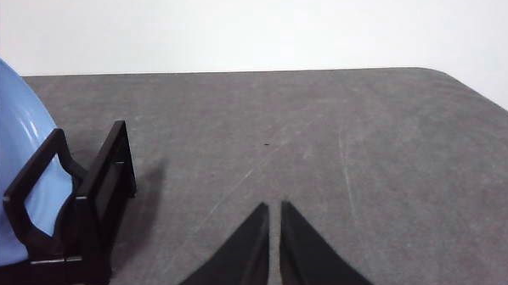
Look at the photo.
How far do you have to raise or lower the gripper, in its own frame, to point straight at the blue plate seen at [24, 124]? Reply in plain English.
The up/down offset of the blue plate seen at [24, 124] from the tool axis, in gripper coordinates, is 6.0 centimeters down.
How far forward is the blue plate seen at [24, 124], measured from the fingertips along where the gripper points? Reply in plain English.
In the pointing direction, the distance still to close between the jaws and the blue plate seen at [24, 124] is 23.6 centimeters.
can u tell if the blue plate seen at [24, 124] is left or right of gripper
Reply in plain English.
To bring the tool in line with the blue plate seen at [24, 124], nudge it left.
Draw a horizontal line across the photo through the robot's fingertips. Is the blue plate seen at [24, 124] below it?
No.
